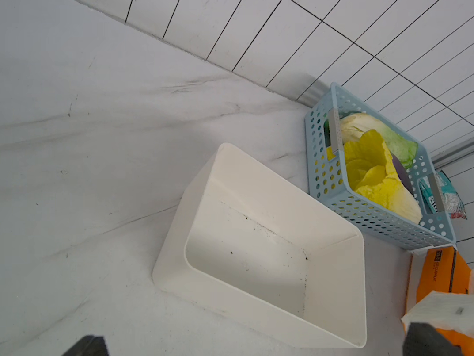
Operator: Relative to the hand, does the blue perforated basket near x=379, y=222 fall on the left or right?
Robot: Right
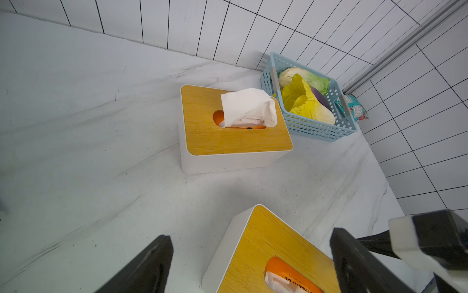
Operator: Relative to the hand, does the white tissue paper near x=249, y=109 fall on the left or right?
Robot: Right
